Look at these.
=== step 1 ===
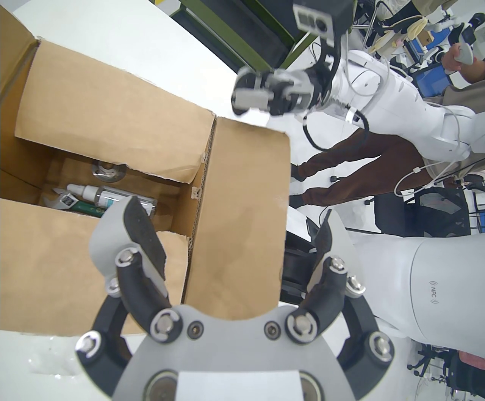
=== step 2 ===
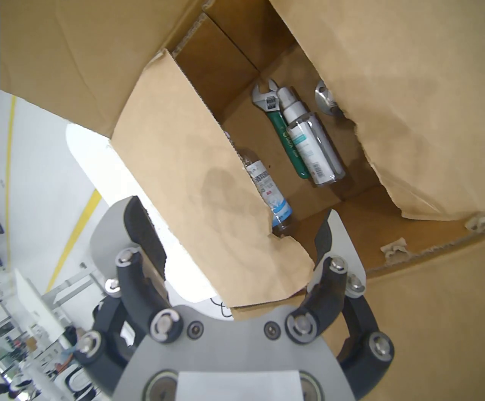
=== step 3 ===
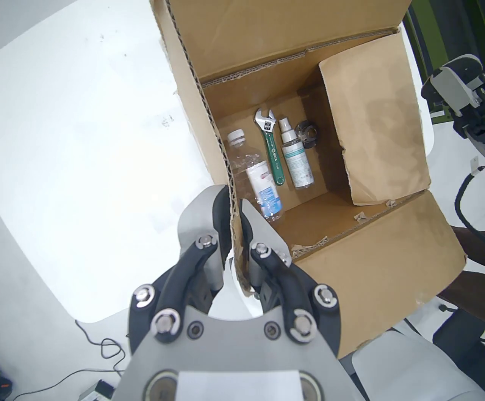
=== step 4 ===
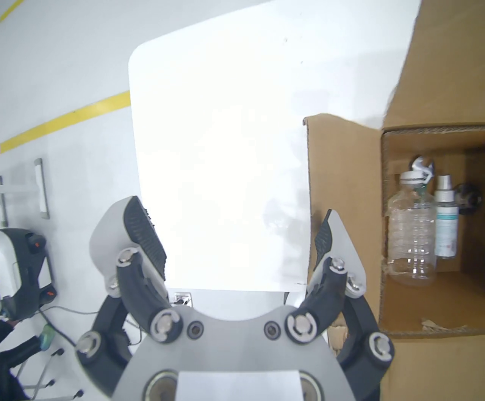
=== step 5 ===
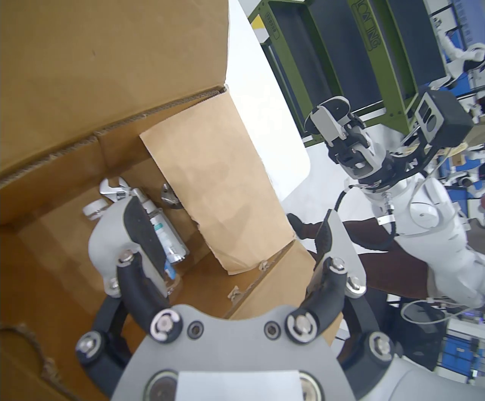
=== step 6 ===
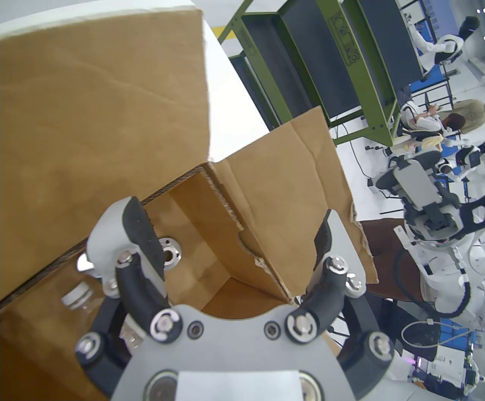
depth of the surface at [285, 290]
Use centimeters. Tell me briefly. It's roughly 25.9 cm from the lens.
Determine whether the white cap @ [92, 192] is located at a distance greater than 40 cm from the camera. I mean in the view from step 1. no
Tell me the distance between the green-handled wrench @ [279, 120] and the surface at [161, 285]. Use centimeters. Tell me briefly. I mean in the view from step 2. Estimated: 23.9 cm.
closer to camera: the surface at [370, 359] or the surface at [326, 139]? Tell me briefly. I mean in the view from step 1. It looks like the surface at [370, 359] is nearer.
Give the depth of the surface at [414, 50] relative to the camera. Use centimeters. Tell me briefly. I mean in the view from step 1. Its depth is about 234.8 cm.
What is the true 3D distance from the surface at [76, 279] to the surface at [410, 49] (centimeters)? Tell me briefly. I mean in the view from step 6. My estimate is 137.8 cm.
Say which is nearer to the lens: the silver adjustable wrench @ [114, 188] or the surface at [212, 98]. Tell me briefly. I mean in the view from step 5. Should be the surface at [212, 98].
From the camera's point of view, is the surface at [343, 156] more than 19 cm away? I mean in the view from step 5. yes
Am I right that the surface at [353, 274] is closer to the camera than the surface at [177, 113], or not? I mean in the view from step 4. yes
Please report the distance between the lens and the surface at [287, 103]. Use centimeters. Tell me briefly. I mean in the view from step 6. 88.5 cm from the camera.
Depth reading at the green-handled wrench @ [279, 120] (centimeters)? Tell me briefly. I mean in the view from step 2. I'd estimate 24.3 cm.
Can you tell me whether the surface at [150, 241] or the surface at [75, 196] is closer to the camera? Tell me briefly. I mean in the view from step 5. Pretty sure it's the surface at [150, 241].
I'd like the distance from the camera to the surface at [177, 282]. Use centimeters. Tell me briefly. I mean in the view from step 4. Estimated at 42.1 cm.
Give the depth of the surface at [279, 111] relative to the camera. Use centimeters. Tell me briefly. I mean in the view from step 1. Its depth is about 25.6 cm.
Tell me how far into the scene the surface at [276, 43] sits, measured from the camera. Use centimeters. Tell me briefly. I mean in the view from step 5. Somewhere near 76.0 cm.
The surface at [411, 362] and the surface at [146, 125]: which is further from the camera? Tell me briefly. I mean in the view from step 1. The surface at [411, 362], I'd say.
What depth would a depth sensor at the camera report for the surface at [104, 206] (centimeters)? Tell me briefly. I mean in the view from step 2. Depth: 142.7 cm.
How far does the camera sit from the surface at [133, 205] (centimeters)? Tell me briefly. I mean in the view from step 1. Looks like 9.8 cm.
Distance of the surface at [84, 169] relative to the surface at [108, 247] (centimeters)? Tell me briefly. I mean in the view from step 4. Somewhere around 153.4 cm.
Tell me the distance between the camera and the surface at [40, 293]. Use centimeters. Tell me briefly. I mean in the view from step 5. It's roughly 19.1 cm from the lens.
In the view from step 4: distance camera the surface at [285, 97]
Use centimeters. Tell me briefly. Estimated at 33.0 cm.
